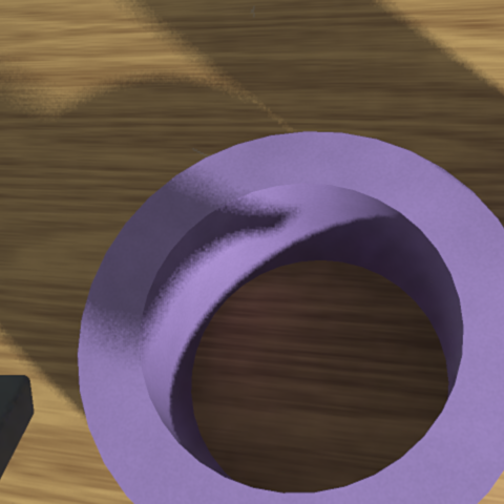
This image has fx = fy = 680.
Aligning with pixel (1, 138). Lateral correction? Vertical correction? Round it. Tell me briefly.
11 cm to the left and 1 cm up.
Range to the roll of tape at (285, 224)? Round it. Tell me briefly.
The roll of tape at (285, 224) sits about 20 cm away.
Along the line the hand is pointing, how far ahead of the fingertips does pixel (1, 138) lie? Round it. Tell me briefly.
About 17 cm, forward only.
